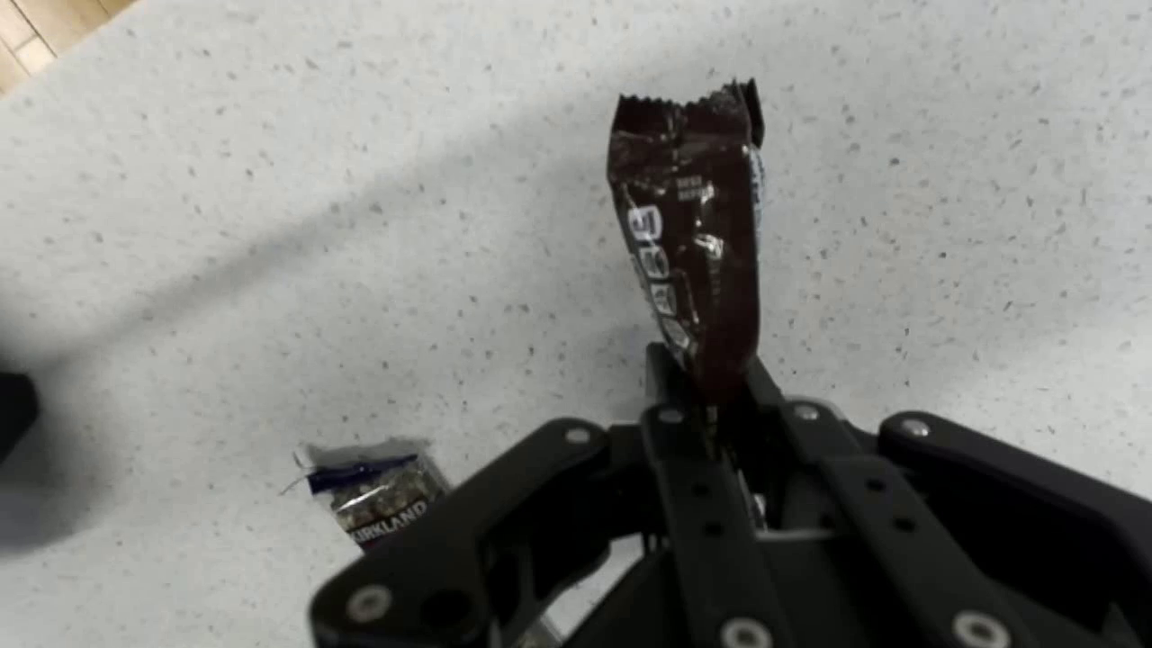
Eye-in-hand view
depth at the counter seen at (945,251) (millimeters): 188
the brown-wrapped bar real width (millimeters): 25
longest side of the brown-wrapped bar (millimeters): 53
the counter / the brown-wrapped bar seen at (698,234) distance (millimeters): 103
